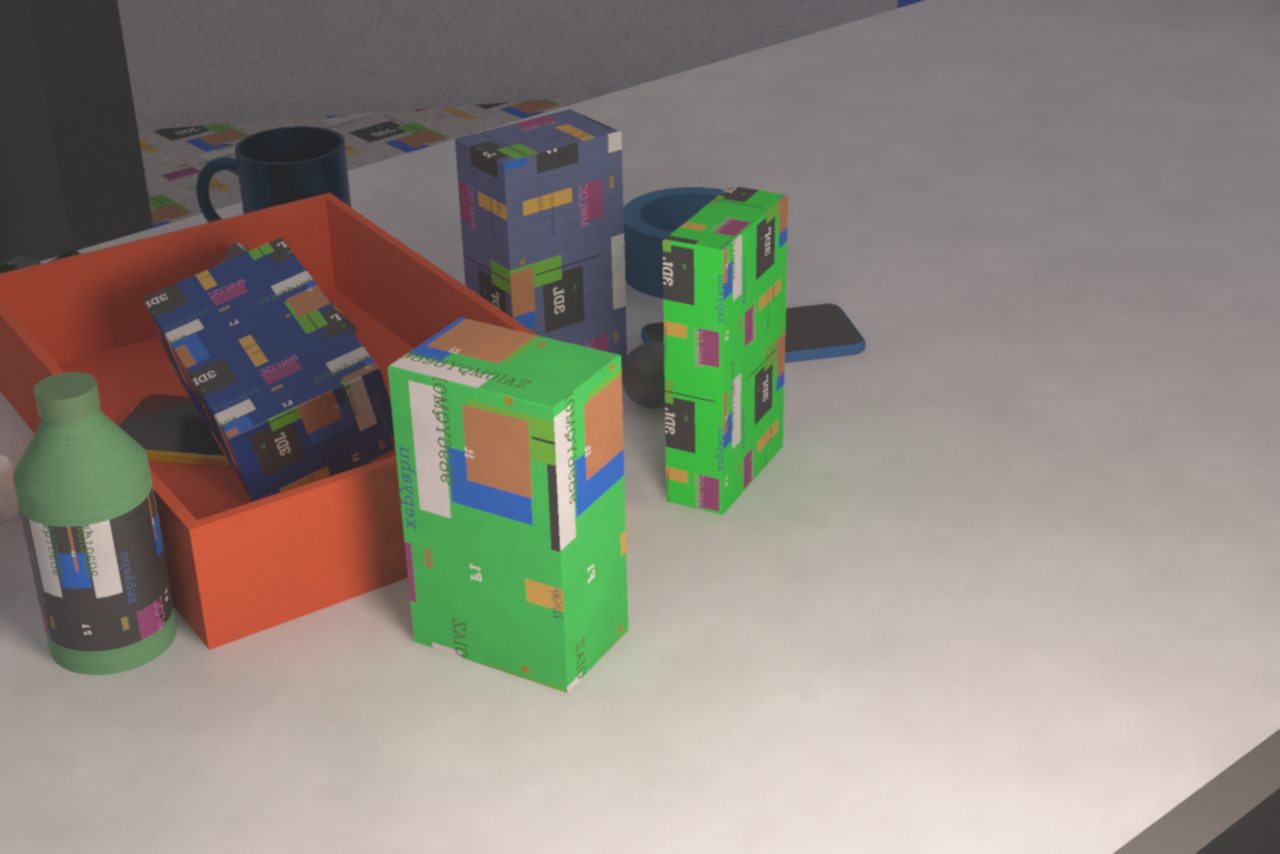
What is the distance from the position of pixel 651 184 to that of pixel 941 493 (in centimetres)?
53.7

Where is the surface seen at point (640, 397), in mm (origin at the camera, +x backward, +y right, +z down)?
(-1181, 0, -19)

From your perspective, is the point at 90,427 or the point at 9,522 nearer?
the point at 90,427

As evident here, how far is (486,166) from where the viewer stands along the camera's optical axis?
1.153 metres

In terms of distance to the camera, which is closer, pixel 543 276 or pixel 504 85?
pixel 543 276

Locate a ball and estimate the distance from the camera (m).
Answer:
[645, 375], 1.174 m

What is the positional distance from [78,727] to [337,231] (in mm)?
509

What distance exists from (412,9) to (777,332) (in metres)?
3.215

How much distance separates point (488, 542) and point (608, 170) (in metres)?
0.355

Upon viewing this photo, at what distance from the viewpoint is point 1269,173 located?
1540 millimetres

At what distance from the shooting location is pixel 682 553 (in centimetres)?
104.7

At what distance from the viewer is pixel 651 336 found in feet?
4.181

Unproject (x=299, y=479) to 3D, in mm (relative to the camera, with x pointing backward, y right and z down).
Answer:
(-1088, -201, 31)

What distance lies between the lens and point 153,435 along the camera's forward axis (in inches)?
45.61

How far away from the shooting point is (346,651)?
971mm

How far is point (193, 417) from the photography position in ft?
3.866

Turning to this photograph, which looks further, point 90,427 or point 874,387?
point 874,387

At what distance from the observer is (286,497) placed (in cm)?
96.4
